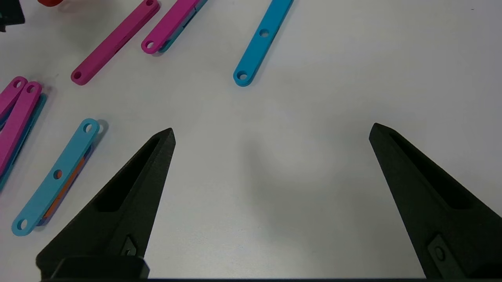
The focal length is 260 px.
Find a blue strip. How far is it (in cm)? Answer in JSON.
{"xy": [262, 39], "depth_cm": 24.7}
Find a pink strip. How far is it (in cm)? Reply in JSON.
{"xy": [86, 71], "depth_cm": 26.8}
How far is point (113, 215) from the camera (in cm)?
7.5
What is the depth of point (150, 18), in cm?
28.5
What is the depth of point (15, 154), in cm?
25.7
